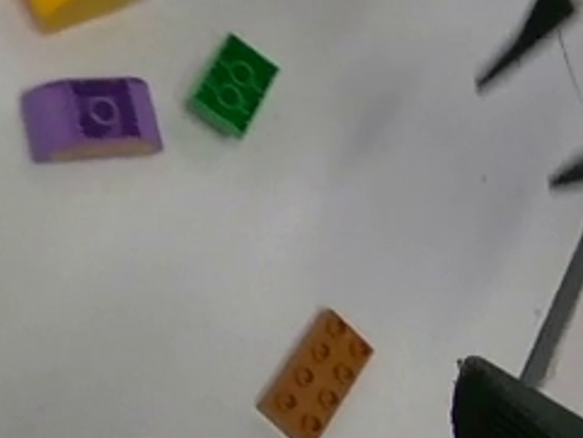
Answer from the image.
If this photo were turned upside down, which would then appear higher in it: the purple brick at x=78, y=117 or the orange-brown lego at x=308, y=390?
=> The orange-brown lego.
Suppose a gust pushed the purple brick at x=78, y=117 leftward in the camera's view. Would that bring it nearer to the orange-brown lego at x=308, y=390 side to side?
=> No.
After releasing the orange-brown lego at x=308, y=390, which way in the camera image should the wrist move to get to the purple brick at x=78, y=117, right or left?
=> Left.
